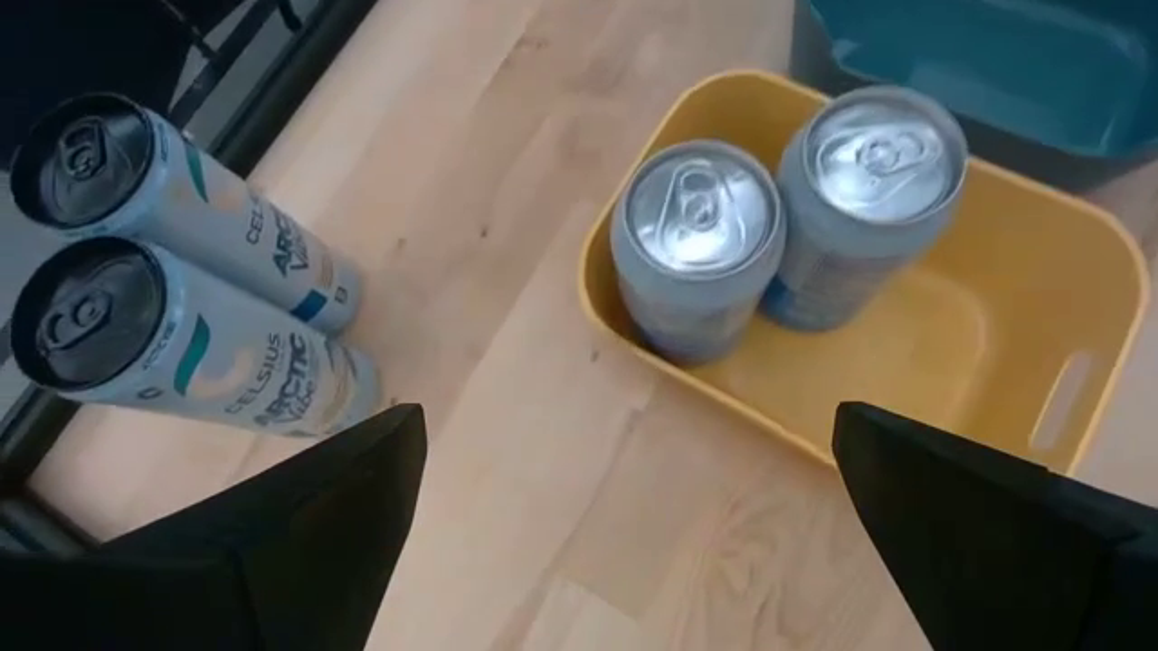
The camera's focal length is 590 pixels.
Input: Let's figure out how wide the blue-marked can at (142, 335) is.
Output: Looks like 5.1 cm.
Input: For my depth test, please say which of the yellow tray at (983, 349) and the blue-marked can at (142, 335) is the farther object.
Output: The yellow tray is the farther one.
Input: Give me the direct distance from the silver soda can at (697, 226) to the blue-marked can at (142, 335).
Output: Just about 18.7 cm.
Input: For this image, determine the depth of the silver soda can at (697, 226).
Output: It's roughly 20.5 cm from the lens.
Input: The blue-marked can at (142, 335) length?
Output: About 15.2 cm, I think.
